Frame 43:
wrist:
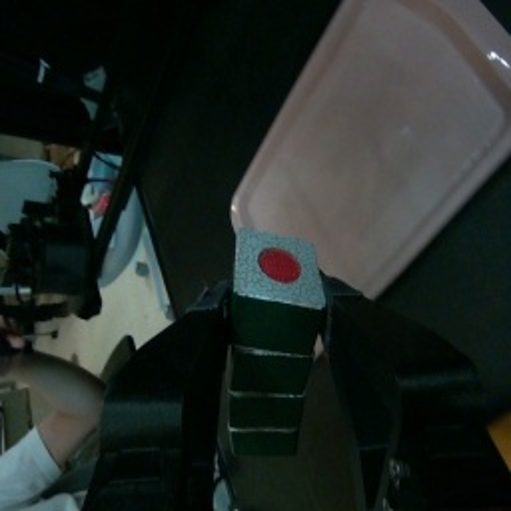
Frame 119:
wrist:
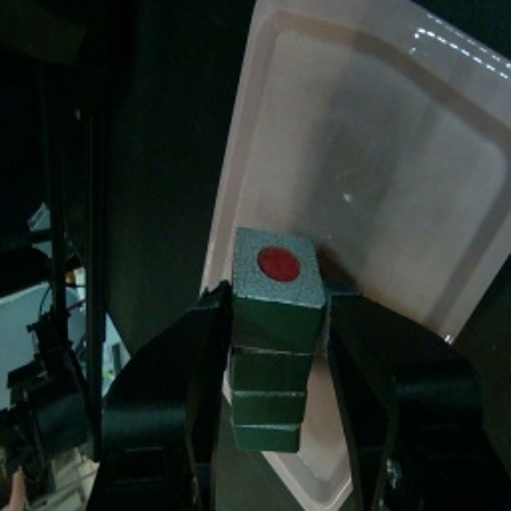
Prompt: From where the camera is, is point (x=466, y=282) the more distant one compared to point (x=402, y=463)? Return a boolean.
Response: True

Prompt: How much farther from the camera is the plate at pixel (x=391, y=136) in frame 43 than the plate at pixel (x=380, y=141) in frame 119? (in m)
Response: 0.078 m

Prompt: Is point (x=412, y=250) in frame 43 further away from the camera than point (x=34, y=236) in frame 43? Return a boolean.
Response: False

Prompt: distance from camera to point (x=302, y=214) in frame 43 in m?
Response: 0.265 m

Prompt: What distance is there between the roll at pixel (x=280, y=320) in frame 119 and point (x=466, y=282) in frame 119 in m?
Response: 0.074 m

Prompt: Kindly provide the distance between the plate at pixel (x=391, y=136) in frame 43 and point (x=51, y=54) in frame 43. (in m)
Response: 0.546 m

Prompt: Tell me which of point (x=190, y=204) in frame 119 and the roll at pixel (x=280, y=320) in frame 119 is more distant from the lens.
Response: Point (x=190, y=204) in frame 119

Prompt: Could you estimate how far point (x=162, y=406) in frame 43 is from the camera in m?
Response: 0.071 m

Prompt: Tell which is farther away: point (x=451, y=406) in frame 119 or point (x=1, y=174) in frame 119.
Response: Point (x=1, y=174) in frame 119

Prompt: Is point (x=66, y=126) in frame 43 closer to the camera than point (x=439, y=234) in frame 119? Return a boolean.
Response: False

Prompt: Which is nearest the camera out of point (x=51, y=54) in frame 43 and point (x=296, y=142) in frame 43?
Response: Point (x=296, y=142) in frame 43

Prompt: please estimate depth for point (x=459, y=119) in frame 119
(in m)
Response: 0.115 m

